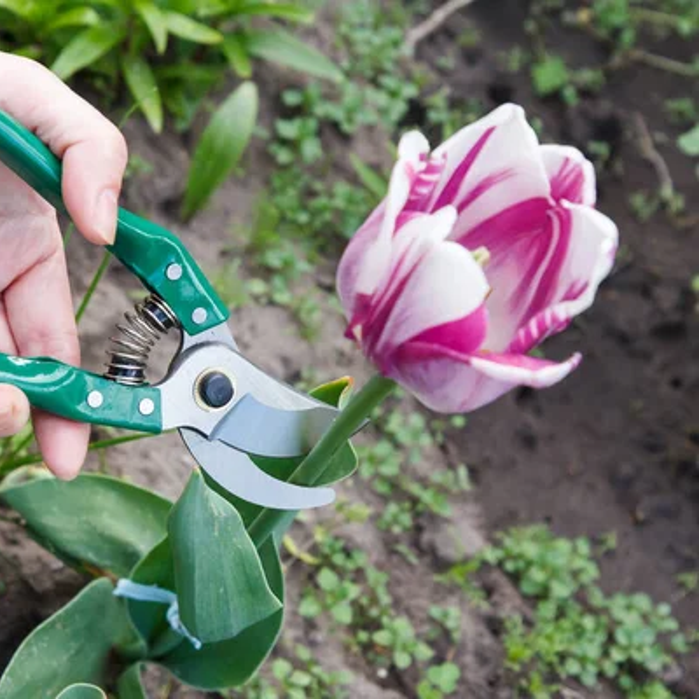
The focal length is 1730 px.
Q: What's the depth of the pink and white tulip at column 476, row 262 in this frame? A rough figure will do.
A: 50 cm
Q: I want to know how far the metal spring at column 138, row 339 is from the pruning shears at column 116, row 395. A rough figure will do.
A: 2 cm
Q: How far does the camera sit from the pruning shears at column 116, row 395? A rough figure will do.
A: 59 cm
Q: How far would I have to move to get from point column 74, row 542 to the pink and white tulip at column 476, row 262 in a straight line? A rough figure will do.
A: 24 cm
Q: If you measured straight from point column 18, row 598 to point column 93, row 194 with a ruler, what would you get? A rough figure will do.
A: 23 cm
